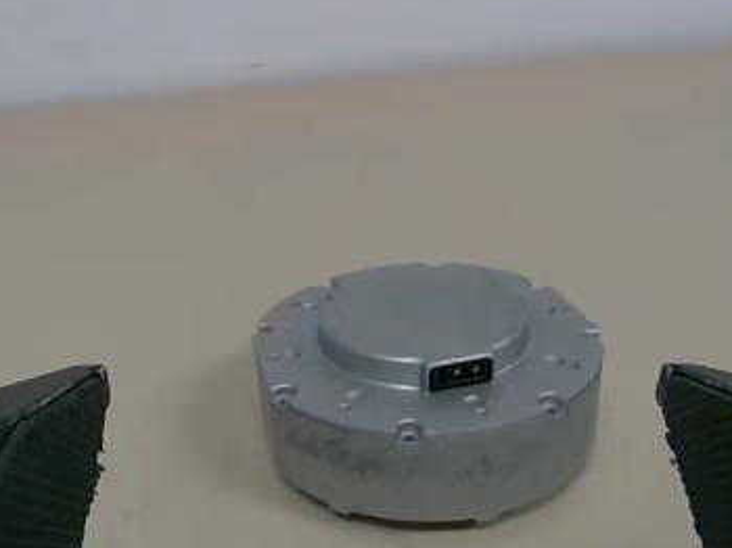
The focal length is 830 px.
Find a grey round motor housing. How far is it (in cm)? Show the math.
Position in the image: (427, 387)
Edge pixels: (262, 393), (597, 393)
Span in pixels = 597 − 262 = 335 px
Actual span ≈ 7.9 cm
Depth = focal length × actual span ÷ span in pixels = 830 × 7.9 ÷ 335 = 19.6 cm
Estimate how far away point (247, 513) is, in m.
0.209
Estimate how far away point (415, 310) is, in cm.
21.5
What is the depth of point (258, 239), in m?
0.363
